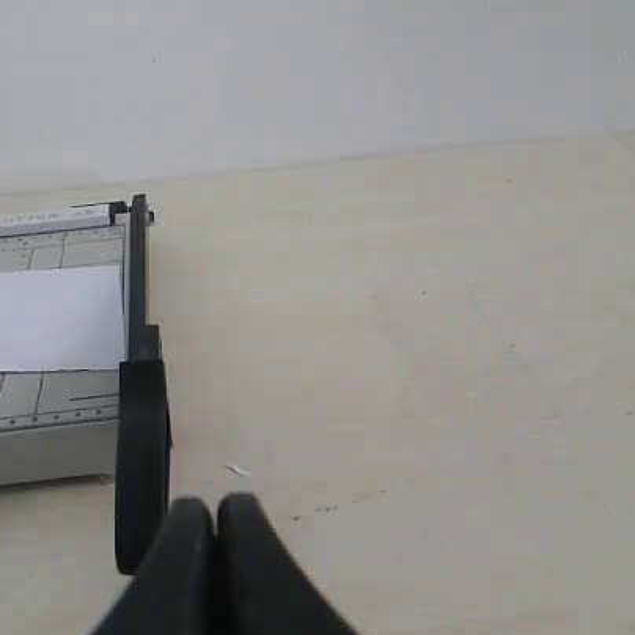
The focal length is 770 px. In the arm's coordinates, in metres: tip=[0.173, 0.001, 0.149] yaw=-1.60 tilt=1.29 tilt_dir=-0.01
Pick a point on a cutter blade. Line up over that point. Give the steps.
Cutter blade: at (139, 393)
Going straight down, the gripper lands: below the image
Error right in the image: about -0.038 m
Error up in the image: about 0.176 m
Image right, in the arm's axes = (cos(yaw), sin(yaw)) = (cos(-1.60), sin(-1.60)) = (-0.029, -1.000)
Image up, in the arm's axes = (-sin(yaw), cos(yaw)) = (1.000, -0.029)
Move = error right * image right + error up * image up = -0.038 * (-0.029, -1.000) + 0.176 * (1.000, -0.029) = (0.177, 0.033) m
New position = tip + move = (0.173, 0.001) + (0.177, 0.033) = (0.350, 0.034) m
Distance to move = sqrt(0.177^2 + 0.033^2) = 0.180 m
Lined up before moving (within 0.02 m)? 0.180 >= 0.02, so no
